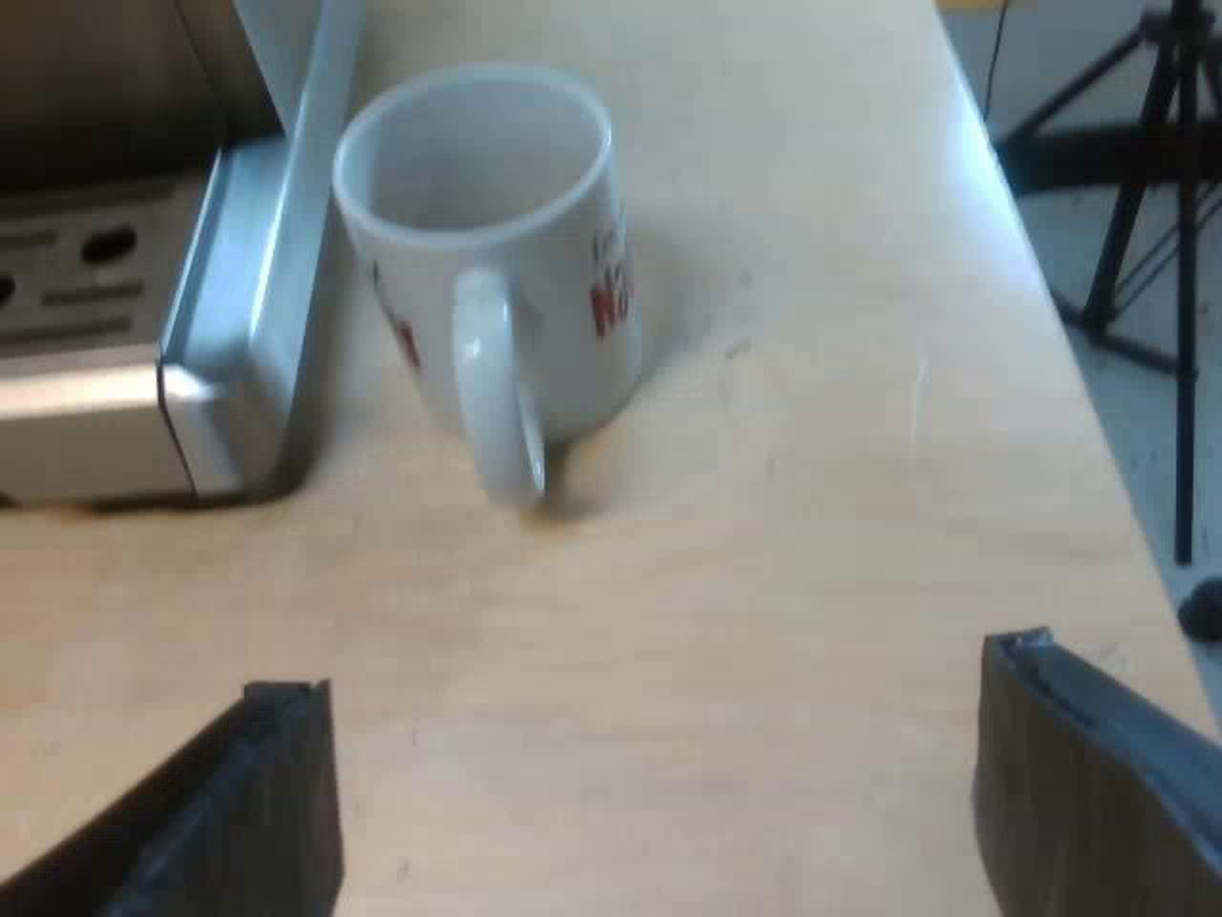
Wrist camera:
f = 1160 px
Edge to edge, how wide is the mug at (506, 268)? Use centimetres. Round it.
8 cm
I'd like to know which is nearer the camera: the mug at (506, 268) or the coffee machine at (115, 289).
The mug
how long is the thing, the mug at (506, 268)
Use centimetres. Round it.
12 cm
Camera-to-table at (821, 554) range? Use centimetres. Round it.
35 cm
